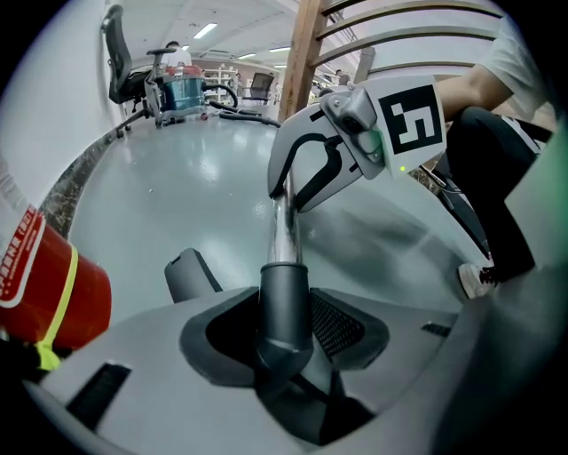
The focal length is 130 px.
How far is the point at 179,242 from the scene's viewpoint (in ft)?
0.523

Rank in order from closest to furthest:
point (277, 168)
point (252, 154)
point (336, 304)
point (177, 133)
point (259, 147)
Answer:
point (336, 304)
point (277, 168)
point (252, 154)
point (259, 147)
point (177, 133)

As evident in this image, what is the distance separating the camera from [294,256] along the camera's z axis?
11.0 centimetres

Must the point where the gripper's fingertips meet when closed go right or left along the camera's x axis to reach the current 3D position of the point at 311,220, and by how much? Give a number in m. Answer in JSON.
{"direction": "right", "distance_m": 0.041}

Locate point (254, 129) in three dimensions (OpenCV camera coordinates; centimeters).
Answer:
(-16.5, -53.3, 64.8)

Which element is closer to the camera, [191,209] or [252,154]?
[191,209]

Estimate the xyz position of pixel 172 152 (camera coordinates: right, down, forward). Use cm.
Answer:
(-37.7, -24.5, 34.3)

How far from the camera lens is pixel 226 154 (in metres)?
0.363

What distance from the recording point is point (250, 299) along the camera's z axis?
0.265 ft

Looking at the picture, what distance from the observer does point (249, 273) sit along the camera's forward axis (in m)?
0.154

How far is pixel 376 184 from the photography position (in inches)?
15.58

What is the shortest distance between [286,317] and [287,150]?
14.9cm

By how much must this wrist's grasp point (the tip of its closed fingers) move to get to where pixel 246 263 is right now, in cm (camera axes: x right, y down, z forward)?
(-5.5, -0.4, 5.1)

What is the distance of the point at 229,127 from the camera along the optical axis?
2.053 feet

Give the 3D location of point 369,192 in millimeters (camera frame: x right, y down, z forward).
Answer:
(250, -93, 345)

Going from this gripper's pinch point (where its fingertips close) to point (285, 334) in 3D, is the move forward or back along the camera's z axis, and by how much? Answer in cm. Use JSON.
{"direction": "back", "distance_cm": 3.8}

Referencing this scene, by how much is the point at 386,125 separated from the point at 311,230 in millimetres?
168

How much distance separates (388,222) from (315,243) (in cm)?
21.2

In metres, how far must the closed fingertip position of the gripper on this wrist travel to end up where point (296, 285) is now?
0.016

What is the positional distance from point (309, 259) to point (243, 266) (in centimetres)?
8.7

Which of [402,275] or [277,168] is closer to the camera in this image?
[277,168]

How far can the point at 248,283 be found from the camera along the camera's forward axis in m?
0.146

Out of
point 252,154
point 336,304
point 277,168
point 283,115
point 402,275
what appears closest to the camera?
point 336,304

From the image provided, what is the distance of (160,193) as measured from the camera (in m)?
0.211

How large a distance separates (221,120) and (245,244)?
1078mm

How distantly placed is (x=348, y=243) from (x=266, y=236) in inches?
5.27
